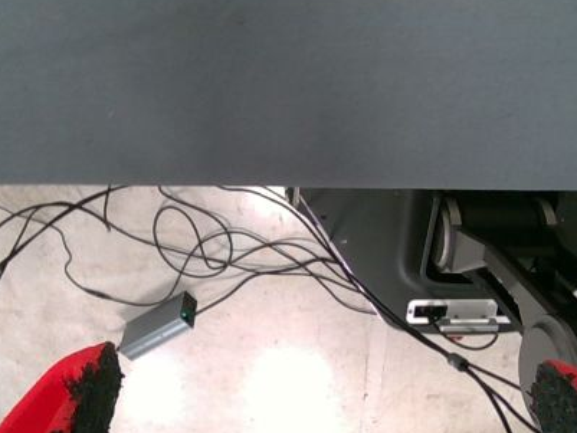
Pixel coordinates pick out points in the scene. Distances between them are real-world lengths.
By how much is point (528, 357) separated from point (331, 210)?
0.438 metres

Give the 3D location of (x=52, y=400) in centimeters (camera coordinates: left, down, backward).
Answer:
(3.2, 2.5, -7.4)

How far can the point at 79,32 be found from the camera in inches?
7.36

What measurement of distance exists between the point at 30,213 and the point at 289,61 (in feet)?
4.091

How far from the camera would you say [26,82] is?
0.641 ft

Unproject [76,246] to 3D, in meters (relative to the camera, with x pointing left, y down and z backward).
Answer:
(0.522, 0.075, -1.366)

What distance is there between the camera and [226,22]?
0.187m

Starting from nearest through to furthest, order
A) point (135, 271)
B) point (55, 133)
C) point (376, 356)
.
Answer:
point (55, 133) → point (135, 271) → point (376, 356)

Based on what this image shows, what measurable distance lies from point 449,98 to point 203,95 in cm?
8.8

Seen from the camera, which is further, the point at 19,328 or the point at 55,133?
the point at 19,328

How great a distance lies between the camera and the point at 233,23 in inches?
7.38

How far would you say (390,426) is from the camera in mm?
1778

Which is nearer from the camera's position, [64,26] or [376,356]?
[64,26]

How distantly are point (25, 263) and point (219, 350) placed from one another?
0.567 metres

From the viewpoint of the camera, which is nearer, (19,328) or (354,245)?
(354,245)

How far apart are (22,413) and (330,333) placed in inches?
59.17

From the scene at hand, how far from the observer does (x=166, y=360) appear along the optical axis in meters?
1.599

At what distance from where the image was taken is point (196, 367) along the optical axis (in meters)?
1.614

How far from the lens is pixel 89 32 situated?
7.37 inches

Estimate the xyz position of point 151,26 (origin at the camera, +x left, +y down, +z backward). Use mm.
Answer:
(45, -63, -187)

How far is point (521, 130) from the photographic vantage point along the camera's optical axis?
21.2cm

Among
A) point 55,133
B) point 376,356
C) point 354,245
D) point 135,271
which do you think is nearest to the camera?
point 55,133

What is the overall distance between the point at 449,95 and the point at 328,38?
49mm
